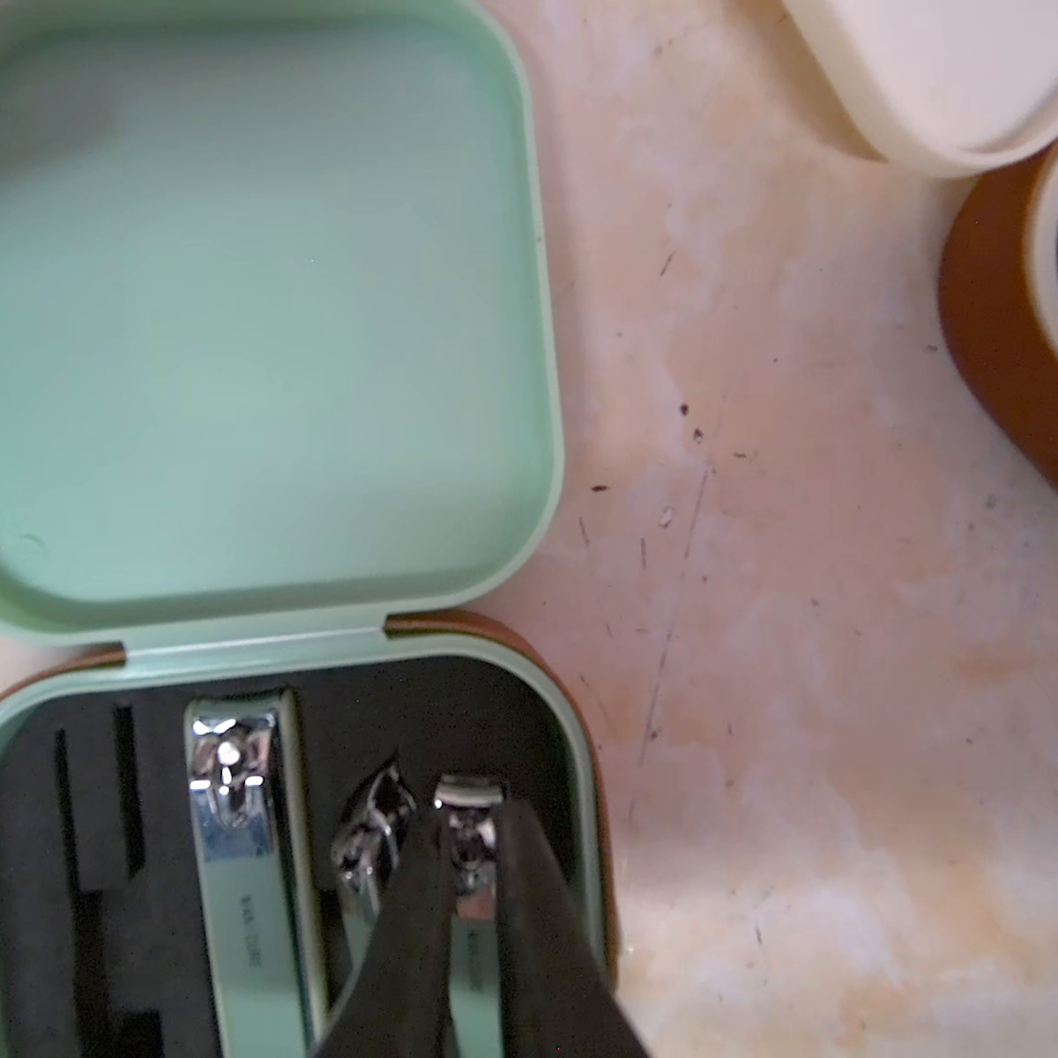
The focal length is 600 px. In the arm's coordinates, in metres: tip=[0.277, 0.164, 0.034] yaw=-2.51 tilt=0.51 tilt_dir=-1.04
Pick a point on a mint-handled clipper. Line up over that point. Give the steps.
Mint-handled clipper: pixel (473, 799)
Where the gripper would land: (464, 847)
Error right in the picture ≈ 0.001 m
Error up in the picture ≈ 0.005 m
Picture right, in the arm's axes = (cos(yaw), sin(yaw)) = (cos(-2.51), sin(-2.51)) = (-0.807, -0.590)
Picture up, in the arm's axes = (-sin(yaw), cos(yaw)) = (0.590, -0.807)
Move = error right × picture right + error up × picture up = 0.001 × (-0.807, -0.590) + 0.005 × (0.590, -0.807) = (0.002, -0.005) m
Goal = tip + move = (0.277, 0.164) + (0.002, -0.005) = (0.279, 0.159) m
Distance to move = √(0.002² + (-0.005)²) = 0.005 m
Already lined up (within 0.02 m)? 0.005 < 0.02, so yes
